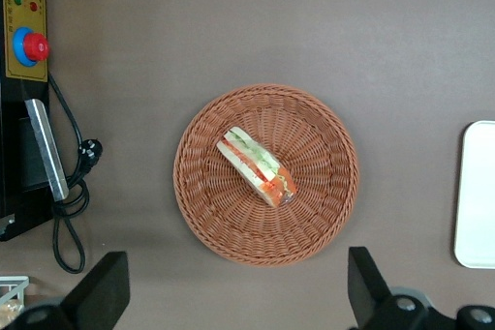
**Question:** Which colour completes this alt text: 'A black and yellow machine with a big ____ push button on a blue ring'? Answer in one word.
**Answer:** Red

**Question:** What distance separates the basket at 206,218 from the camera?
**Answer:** 0.617 m

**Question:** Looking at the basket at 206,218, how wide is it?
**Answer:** 0.295 m

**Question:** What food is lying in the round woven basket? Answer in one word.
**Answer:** Sandwich

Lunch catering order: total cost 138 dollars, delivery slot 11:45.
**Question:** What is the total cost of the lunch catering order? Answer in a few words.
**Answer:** 138 dollars

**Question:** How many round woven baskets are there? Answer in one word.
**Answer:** One

